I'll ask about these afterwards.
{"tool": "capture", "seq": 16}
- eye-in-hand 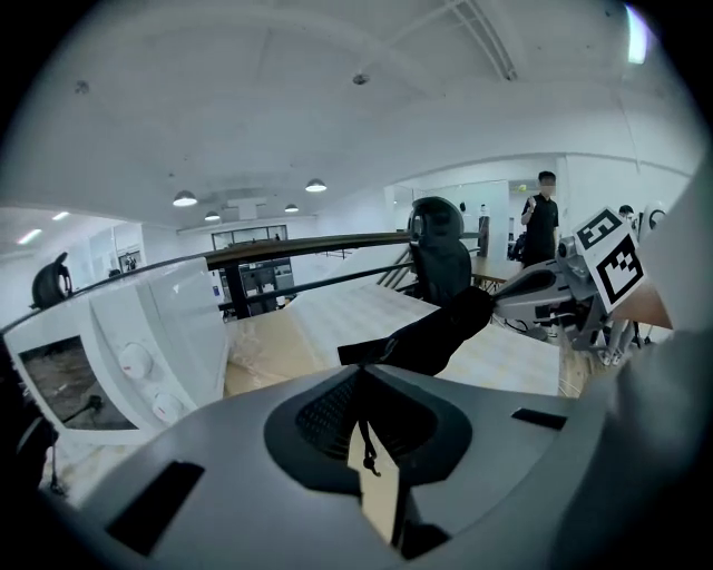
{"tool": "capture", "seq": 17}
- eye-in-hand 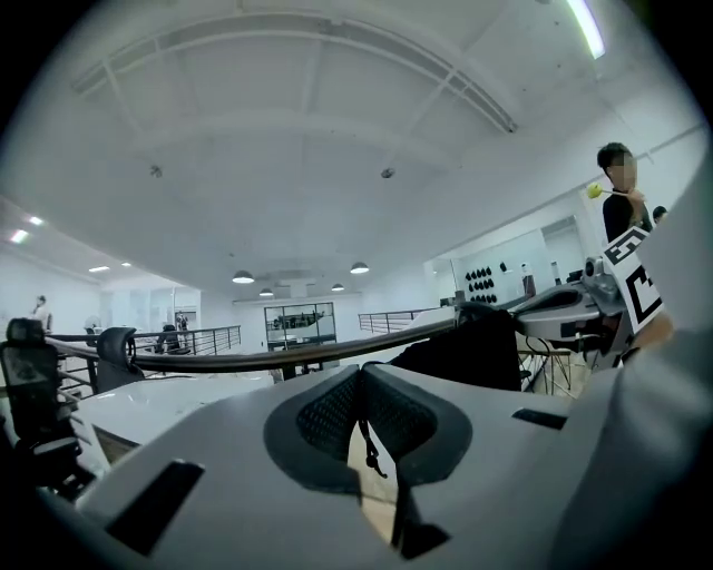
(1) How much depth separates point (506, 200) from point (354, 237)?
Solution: 8.3 feet
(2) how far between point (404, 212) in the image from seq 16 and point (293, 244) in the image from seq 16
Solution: 15.8 feet
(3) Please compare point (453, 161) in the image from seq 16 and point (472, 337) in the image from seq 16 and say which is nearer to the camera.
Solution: Point (472, 337) in the image from seq 16
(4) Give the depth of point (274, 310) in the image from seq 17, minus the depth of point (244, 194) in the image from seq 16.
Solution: 4.3 feet
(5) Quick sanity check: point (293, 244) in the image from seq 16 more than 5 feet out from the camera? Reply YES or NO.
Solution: NO
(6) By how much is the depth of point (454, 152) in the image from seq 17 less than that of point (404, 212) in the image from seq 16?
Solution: 8.3 feet
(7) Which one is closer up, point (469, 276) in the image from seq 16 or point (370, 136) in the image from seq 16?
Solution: Point (469, 276) in the image from seq 16
